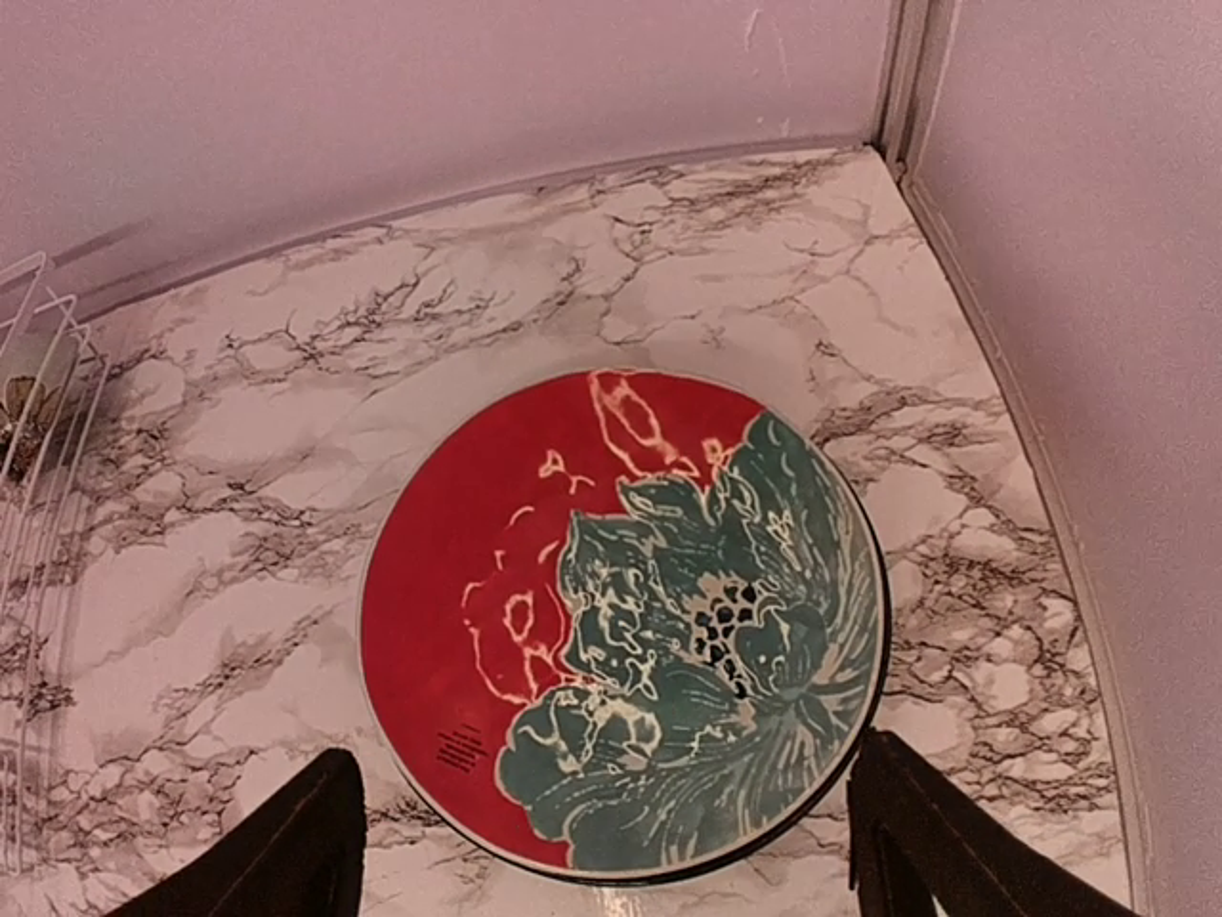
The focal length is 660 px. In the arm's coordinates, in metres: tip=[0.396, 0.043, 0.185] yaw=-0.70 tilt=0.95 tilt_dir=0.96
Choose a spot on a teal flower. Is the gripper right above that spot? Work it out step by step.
Teal flower: at (621, 621)
Where the gripper would land: (651, 780)
Gap right in the picture ≈ -0.011 m
Gap up in the picture ≈ 0.065 m
Picture right, in the arm's axes = (cos(yaw), sin(yaw)) = (cos(-0.70), sin(-0.70)) = (0.765, -0.644)
Picture up, in the arm's axes = (-sin(yaw), cos(yaw)) = (0.644, 0.765)
Move = gap right × picture right + gap up × picture up = -0.011 × (0.765, -0.644) + 0.065 × (0.644, 0.765) = (0.033, 0.057) m
New position = tip + move = (0.396, 0.043) + (0.033, 0.057) = (0.429, 0.100) m
Distance to move = √(0.033² + 0.057²) = 0.066 m
Lined up (within 0.02 m)? 0.066 ≥ 0.02, so no
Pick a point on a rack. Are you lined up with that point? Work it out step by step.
Rack: at (39, 383)
Where the gripper would land: (651, 780)
Gap right in the picture ≈ -0.363 m
Gap up in the picture ≈ 0.191 m
Picture right, in the arm's axes = (cos(yaw), sin(yaw)) = (cos(-0.70), sin(-0.70)) = (0.765, -0.644)
Picture up, in the arm's axes = (-sin(yaw), cos(yaw)) = (0.644, 0.765)
Move = gap right × picture right + gap up × picture up = -0.363 × (0.765, -0.644) + 0.191 × (0.644, 0.765) = (-0.155, 0.380) m
New position = tip + move = (0.396, 0.043) + (-0.155, 0.380) = (0.241, 0.423) m
Distance to move = √((-0.155)² + 0.380²) = 0.410 m
Lined up (within 0.02 m)? 0.410 ≥ 0.02, so no
